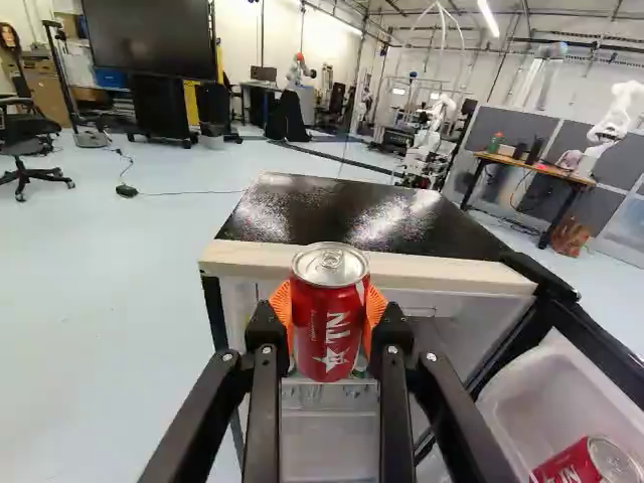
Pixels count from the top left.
Q: How far away does pixel (60, 168) sit from the point where this was shot?
A: 2.45 m
Q: Can you see whether pixel (95, 323) or pixel (215, 163) is farther from the camera?
A: pixel (215, 163)
Q: Compute the depth of pixel (75, 188) in camera coordinates.
A: 2.12 m
Q: For this photo, is pixel (84, 94) or pixel (297, 461) closer to the camera?
A: pixel (297, 461)
Q: Give the 3D distance separating pixel (84, 94) and pixel (60, 168).
A: 2.75 m
Q: What's the depth to pixel (189, 145)?
A: 3.79 m
Q: Find the real distance, not the image one, between pixel (95, 323) and pixel (189, 145).
A: 3.62 m
